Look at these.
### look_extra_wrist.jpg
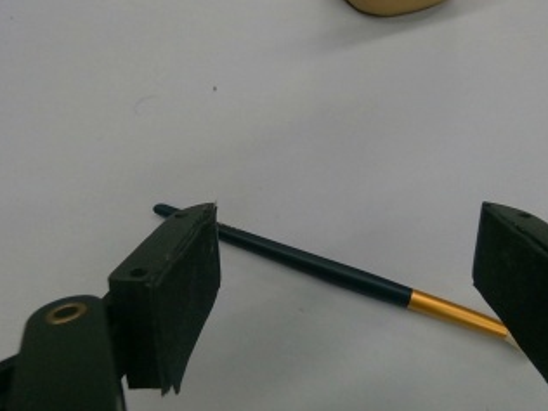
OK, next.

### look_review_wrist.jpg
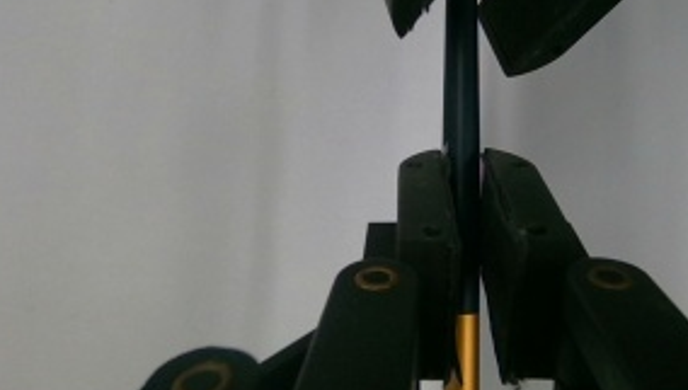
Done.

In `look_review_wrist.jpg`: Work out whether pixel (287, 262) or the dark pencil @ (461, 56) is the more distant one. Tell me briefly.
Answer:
Probably pixel (287, 262).
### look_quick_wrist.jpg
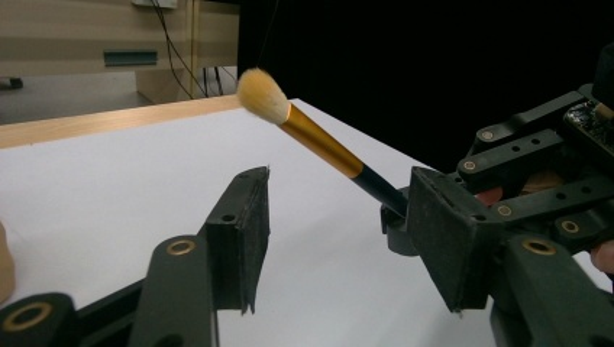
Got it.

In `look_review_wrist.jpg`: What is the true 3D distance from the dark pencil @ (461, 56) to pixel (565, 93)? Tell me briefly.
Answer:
approx 0.134 m
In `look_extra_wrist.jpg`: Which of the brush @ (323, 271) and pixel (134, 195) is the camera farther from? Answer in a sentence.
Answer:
The more distant is pixel (134, 195).
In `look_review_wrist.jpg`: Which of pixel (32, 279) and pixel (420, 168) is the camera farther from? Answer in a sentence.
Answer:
Pixel (32, 279) is further away.
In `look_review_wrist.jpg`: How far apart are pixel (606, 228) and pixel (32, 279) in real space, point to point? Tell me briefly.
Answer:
~0.227 m
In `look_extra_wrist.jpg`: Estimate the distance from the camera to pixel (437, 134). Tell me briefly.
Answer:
Close to 0.184 m.
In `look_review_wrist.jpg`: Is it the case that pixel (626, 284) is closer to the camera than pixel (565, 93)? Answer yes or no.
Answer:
yes
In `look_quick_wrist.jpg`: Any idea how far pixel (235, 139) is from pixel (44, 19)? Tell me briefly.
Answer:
approx 1.130 m
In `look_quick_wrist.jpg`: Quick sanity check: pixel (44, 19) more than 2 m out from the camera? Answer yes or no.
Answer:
no
